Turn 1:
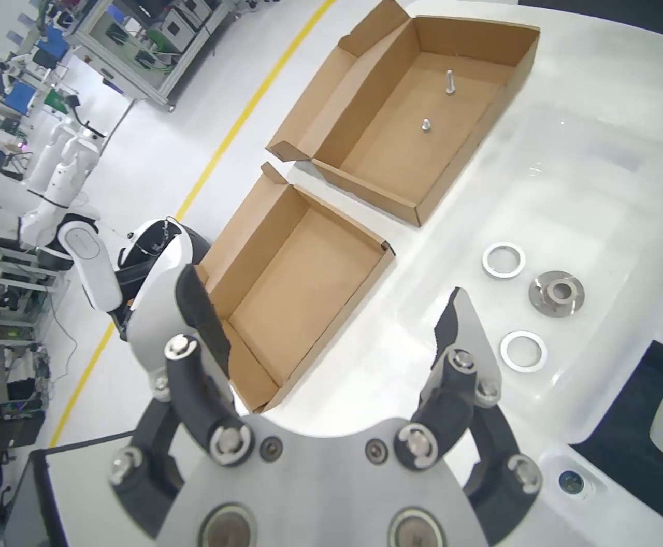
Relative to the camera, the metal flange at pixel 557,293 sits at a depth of 277mm.
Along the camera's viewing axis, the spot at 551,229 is 306mm out.
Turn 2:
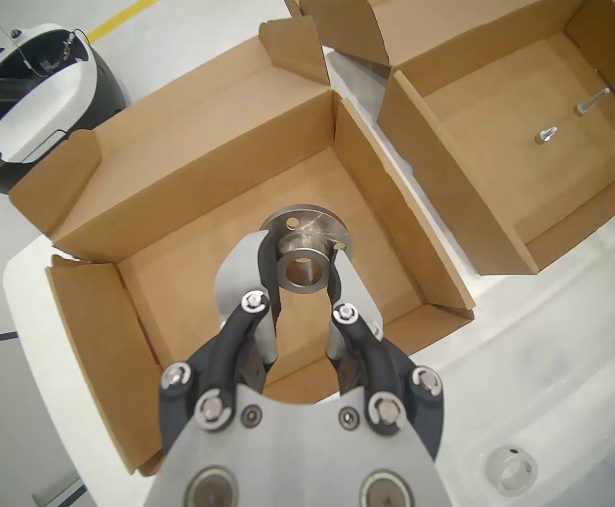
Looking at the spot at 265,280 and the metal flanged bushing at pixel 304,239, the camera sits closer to the spot at 265,280.
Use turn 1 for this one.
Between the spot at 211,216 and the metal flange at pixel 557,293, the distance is 1887mm.
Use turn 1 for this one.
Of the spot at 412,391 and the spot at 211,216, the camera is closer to the spot at 412,391.
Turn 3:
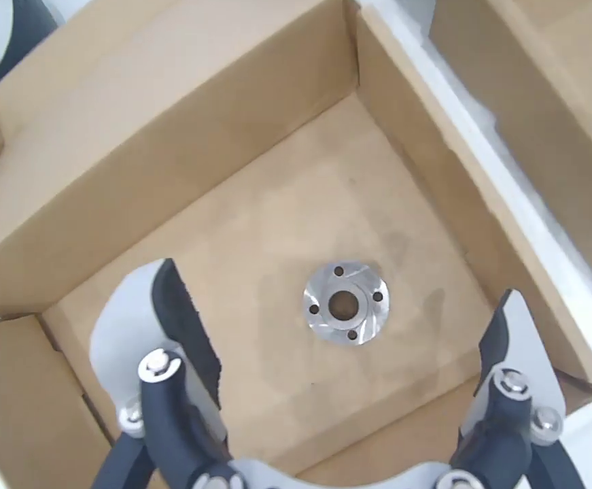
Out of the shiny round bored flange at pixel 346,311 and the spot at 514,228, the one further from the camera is the shiny round bored flange at pixel 346,311.
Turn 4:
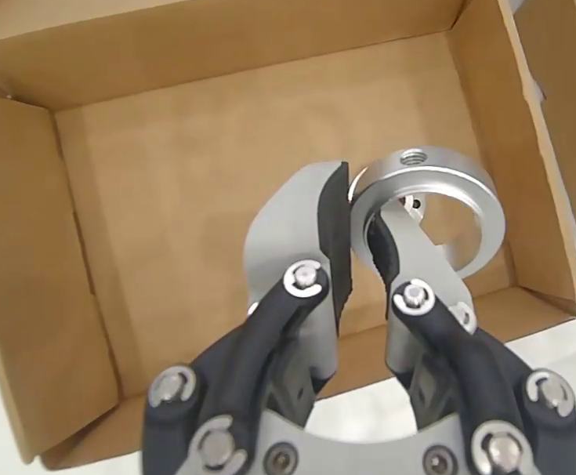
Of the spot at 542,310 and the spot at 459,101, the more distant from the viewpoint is the spot at 459,101.
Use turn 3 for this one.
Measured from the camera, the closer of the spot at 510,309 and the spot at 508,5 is the spot at 510,309.
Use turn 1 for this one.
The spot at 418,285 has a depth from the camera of 366mm.
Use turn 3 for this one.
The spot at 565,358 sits 131mm from the camera.
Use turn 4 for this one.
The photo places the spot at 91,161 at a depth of 278mm.
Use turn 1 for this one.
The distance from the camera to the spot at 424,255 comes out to 373mm.
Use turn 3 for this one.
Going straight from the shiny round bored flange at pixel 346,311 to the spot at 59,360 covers 222mm.
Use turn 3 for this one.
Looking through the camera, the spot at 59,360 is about 253mm away.
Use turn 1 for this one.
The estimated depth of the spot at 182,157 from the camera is 2089mm.
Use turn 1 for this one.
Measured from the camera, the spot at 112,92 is 3166mm away.
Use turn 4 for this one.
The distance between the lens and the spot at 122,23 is 216mm.
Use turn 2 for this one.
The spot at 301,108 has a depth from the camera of 201mm.
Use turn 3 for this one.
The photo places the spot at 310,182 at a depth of 221mm.
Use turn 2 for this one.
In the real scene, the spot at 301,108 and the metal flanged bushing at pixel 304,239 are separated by 152mm, point to point.
